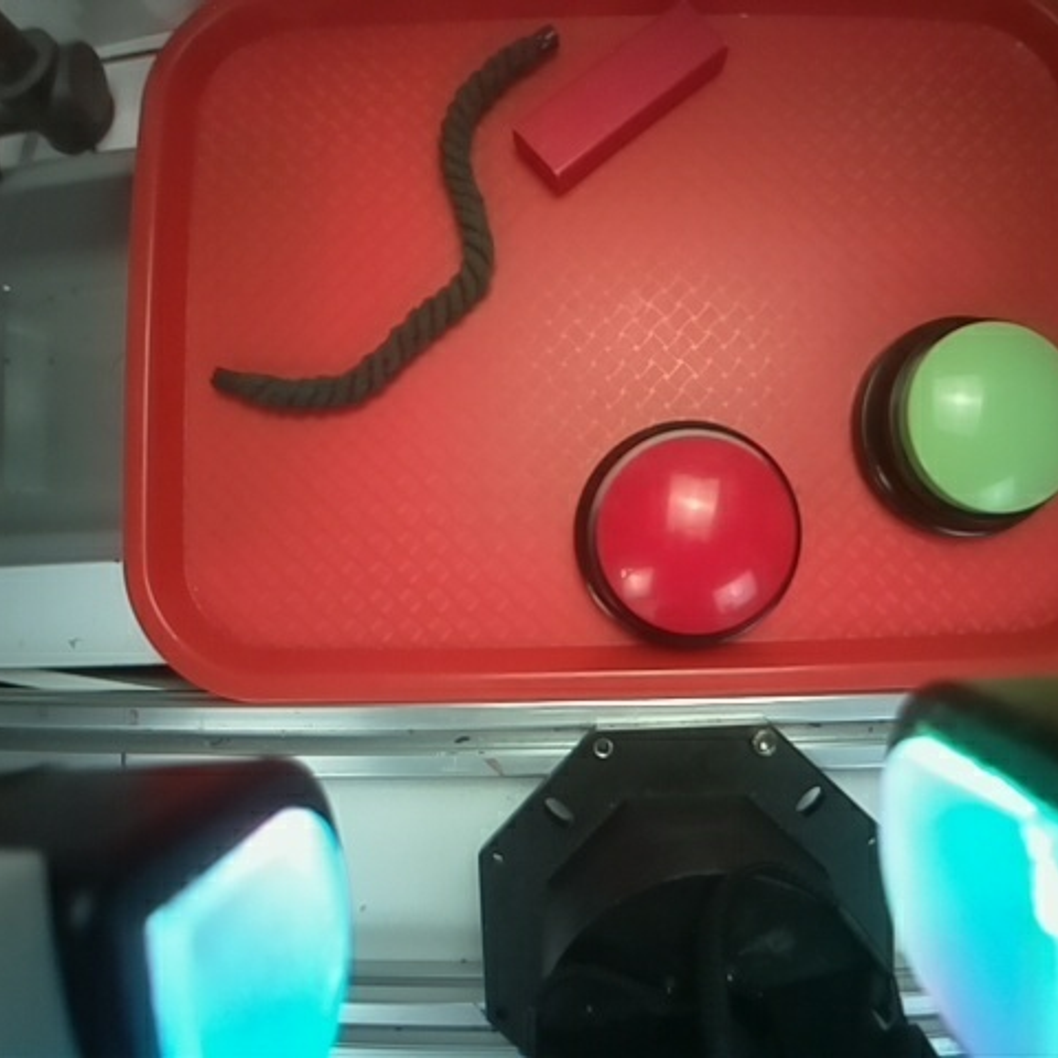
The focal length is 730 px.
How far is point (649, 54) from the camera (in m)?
0.291
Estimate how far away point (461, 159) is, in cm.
29.3
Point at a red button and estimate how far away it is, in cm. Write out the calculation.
Location: (686, 530)
Opposite edges: (600, 600), (777, 467)
Size in pixels = sqrt((777 - 600)**2 + (600 - 467)**2) = 221 px
True size ~ 8.3 cm
Depth = focal length * true size / size in pixels = 730 * 8.3 / 221 = 27.4 cm
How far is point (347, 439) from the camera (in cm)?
29.3
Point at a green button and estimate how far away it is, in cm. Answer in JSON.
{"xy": [988, 415], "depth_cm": 26.2}
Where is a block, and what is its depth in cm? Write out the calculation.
Location: (618, 95)
Opposite edges: (595, 62), (646, 129)
Size in pixels = sqrt((646 - 595)**2 + (129 - 62)**2) = 84 px
True size ~ 3.4 cm
Depth = focal length * true size / size in pixels = 730 * 3.4 / 84 = 29.5 cm
